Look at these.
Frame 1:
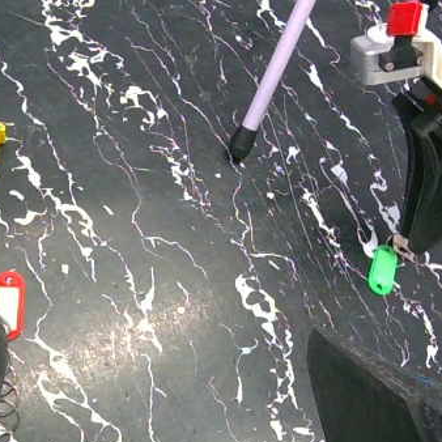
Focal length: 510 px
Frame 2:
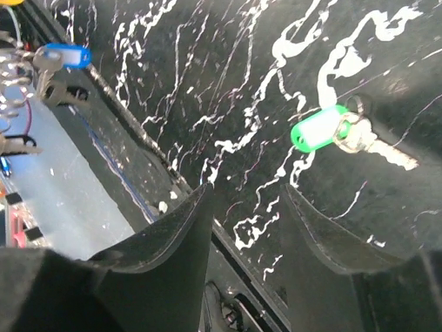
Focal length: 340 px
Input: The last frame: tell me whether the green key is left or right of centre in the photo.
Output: right
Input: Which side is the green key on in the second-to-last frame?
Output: right
